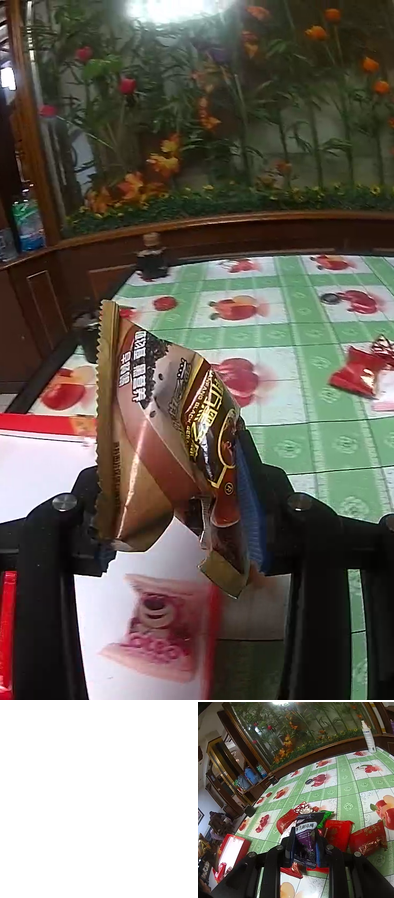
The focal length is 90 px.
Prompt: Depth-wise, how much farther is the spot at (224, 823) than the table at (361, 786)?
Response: 224.5 cm

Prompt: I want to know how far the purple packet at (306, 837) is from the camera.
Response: 8.2 cm

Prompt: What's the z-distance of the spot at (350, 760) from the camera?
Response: 34.1 cm

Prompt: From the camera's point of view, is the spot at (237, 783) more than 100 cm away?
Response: yes

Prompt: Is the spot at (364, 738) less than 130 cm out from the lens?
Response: yes

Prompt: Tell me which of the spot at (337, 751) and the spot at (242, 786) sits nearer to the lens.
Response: the spot at (337, 751)

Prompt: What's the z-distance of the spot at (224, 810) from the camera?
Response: 358.1 cm

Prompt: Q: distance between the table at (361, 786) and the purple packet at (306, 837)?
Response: 21.7 cm

